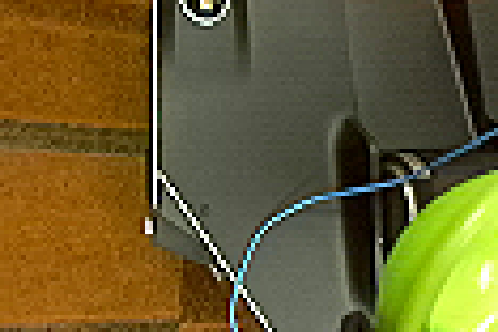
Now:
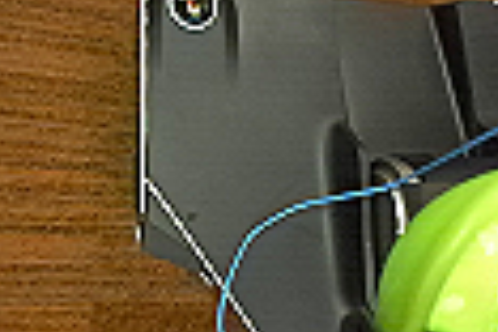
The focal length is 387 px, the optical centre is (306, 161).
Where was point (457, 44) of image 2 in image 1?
[467, 38]
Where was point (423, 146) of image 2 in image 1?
[432, 141]
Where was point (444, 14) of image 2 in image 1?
[453, 7]
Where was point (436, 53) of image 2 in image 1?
[444, 45]
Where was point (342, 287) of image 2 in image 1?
[352, 283]
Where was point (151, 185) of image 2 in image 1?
[163, 179]
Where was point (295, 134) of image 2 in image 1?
[306, 129]
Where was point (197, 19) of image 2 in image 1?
[209, 13]
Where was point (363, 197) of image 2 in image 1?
[371, 193]
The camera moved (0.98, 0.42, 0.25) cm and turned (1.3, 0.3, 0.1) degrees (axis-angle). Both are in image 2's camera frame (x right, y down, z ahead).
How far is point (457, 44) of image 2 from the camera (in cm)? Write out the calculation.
In image 1: (467, 38)
Lens distortion: small
Without the rotation = (467, 38) rotated by (-1.3, -0.3, -0.1) degrees = (463, 48)
Parallax in x = 463 - 457 = 6 px, too small to triangulate
Estimated depth: about 54.5 cm
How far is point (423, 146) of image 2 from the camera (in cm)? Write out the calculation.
In image 1: (432, 141)
Lens distortion: small
Without the rotation = (432, 141) rotated by (-1.3, -0.3, -0.1) degrees = (430, 150)
Parallax in x = 430 - 423 = 7 px, too small to triangulate
Estimated depth: about 51.4 cm
